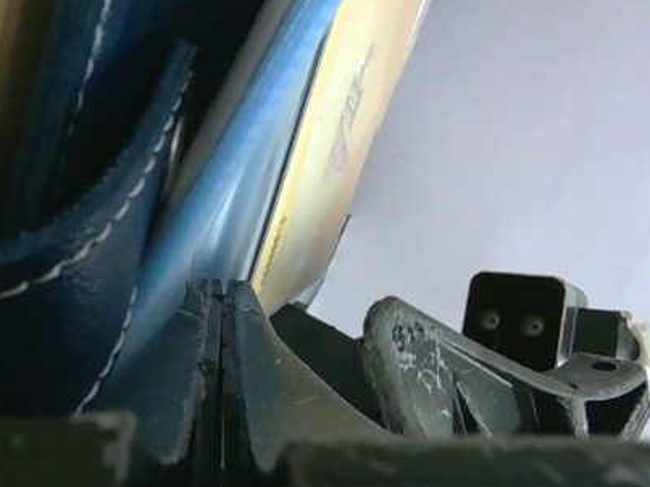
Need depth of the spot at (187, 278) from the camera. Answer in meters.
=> 0.113 meters
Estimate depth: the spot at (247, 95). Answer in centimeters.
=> 10.6 centimeters
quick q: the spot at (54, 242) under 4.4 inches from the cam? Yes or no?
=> yes
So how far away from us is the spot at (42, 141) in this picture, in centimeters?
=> 6.7 centimeters
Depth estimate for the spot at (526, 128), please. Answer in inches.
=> 25.4 inches
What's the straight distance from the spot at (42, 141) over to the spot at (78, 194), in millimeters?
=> 9 millimeters
